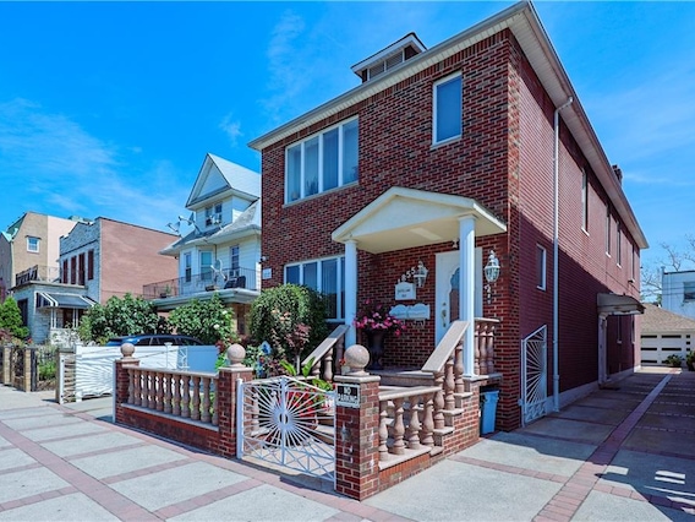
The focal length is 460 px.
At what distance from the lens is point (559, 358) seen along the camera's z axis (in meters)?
10.3

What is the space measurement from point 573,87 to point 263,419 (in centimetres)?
923

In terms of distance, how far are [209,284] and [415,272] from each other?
49.0ft

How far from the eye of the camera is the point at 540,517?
4.34m

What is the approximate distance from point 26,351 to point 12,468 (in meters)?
9.35

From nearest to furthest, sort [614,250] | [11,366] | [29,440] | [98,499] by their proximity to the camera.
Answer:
1. [98,499]
2. [29,440]
3. [11,366]
4. [614,250]

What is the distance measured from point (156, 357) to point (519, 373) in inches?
378

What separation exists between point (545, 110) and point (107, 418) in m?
11.0

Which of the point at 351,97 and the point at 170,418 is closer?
the point at 170,418

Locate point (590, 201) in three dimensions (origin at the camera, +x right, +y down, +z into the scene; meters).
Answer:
(7.07, -1.73, 13.71)

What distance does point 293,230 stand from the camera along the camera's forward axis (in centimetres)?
1183

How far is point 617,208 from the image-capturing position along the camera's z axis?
17.8 metres

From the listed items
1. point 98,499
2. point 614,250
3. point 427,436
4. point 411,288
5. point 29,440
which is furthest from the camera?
point 614,250

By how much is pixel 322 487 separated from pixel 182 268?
2120 cm

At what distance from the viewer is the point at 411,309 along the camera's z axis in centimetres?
927

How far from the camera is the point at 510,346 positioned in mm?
7909

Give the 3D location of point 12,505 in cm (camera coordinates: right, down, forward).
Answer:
(-337, 246, 455)

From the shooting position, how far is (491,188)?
826cm

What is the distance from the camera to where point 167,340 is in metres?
14.3

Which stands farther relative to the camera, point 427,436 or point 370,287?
point 370,287

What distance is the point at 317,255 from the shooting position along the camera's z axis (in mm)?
11092

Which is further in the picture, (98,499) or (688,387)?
(688,387)

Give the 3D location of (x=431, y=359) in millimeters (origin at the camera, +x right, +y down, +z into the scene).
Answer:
(1164, 1371, 6478)
